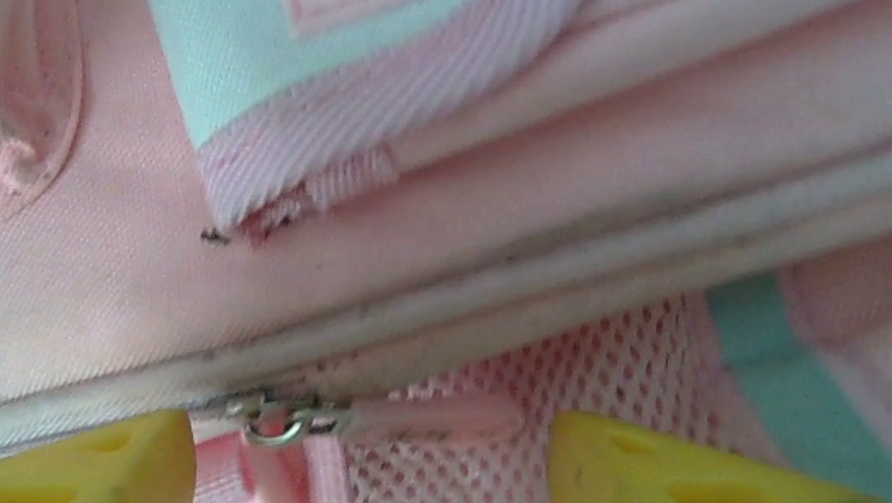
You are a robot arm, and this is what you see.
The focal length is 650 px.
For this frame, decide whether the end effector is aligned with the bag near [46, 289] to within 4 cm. no
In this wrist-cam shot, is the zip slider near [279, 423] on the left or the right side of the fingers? left
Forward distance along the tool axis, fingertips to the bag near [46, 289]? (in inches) 0.8 in
